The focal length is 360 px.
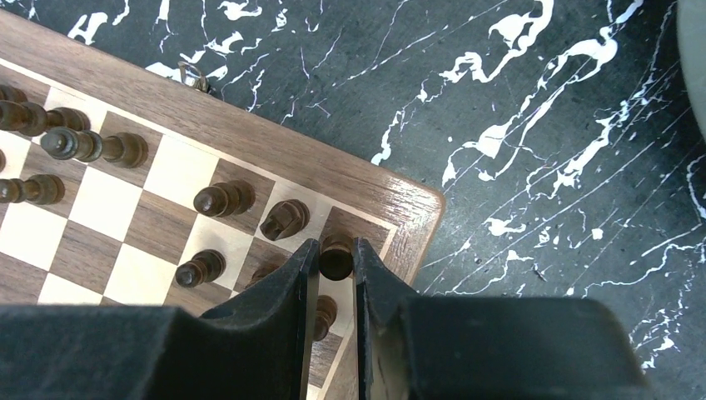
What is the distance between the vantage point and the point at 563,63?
19.6 centimetres

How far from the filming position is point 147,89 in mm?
178

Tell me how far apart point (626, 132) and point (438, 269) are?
12.9 cm

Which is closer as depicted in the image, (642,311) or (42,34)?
(42,34)

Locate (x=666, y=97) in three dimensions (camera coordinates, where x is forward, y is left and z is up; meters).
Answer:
(0.196, -0.172, 0.058)

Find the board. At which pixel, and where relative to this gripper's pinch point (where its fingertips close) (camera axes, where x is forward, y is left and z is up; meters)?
[251,137], offset (0.029, 0.043, 0.050)

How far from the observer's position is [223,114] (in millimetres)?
178

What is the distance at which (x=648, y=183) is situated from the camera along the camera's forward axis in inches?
7.85

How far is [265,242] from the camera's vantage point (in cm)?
18.1

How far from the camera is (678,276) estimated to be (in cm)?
20.2

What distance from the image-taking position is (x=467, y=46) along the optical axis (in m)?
0.197

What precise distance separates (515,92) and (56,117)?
228 mm

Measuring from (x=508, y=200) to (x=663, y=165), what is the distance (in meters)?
0.088

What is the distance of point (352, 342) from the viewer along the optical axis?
0.183 m

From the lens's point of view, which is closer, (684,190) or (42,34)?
(42,34)

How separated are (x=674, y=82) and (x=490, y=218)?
0.405ft

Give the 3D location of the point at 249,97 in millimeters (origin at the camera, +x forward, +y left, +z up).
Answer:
(201, 58, 59)
